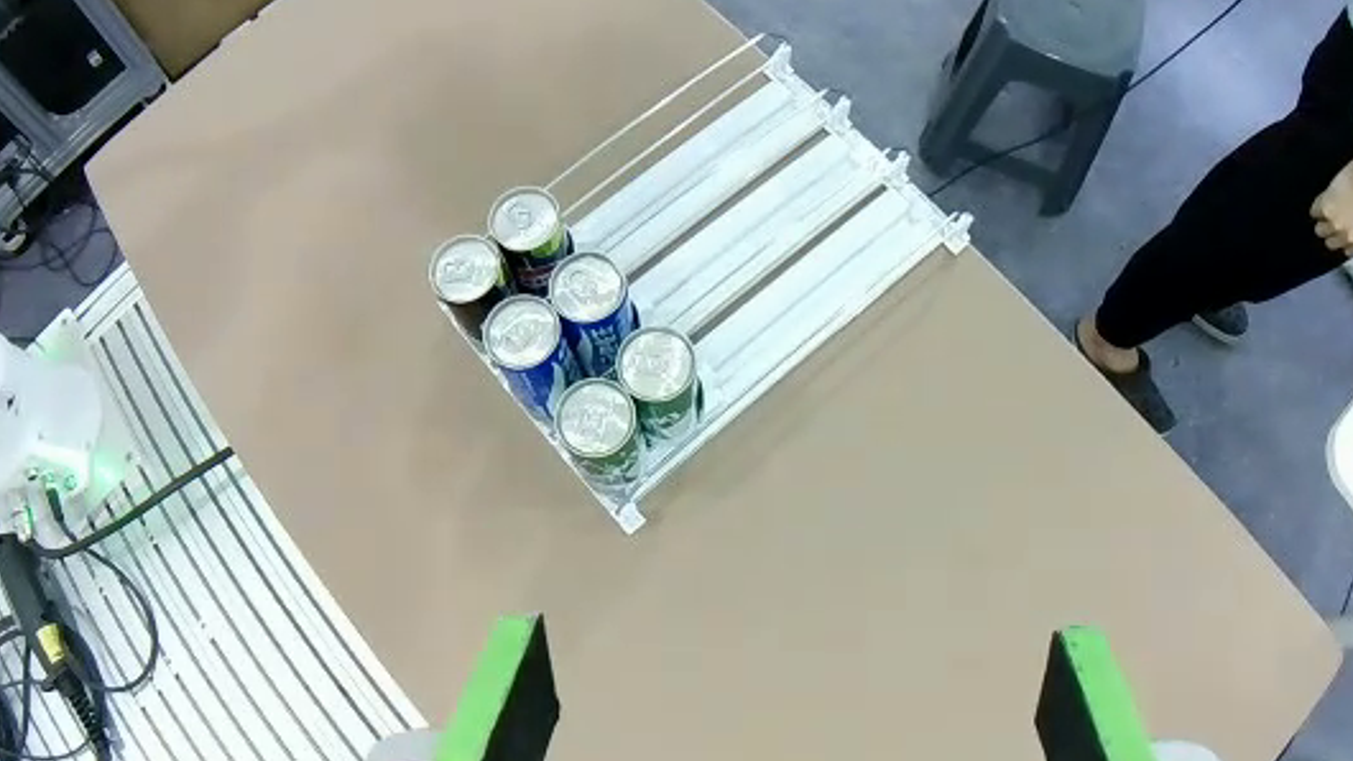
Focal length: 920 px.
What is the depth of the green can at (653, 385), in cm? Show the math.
Physical size ≈ 4.2 cm
Edges: (630, 391), (694, 375)
Size in the image = sqrt((694 - 630)^2 + (391 - 375)^2) = 66 px
Distance from the camera = focal length * physical size / size in the image = 920 * 4.2 / 66 = 58.5 cm
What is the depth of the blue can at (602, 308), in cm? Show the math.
Physical size ≈ 4.7 cm
Edges: (565, 326), (630, 296)
Size in the image = sqrt((630 - 565)^2 + (326 - 296)^2) = 72 px
Distance from the camera = focal length * physical size / size in the image = 920 * 4.7 / 72 = 60.1 cm
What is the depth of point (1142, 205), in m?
1.836
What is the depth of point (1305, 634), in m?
0.699
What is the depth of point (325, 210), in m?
0.755
